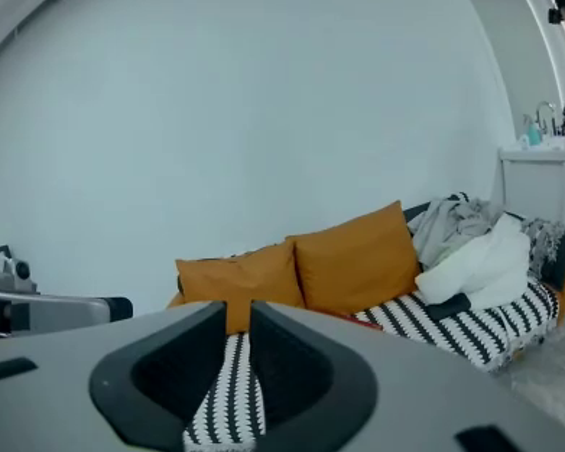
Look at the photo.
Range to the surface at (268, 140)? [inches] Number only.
36.2

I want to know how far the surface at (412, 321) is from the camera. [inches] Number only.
29.5

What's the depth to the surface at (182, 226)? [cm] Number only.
97.2

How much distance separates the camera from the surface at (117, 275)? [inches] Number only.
39.2

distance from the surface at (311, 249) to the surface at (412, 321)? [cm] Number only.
47.0

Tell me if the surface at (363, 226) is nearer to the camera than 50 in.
Yes.

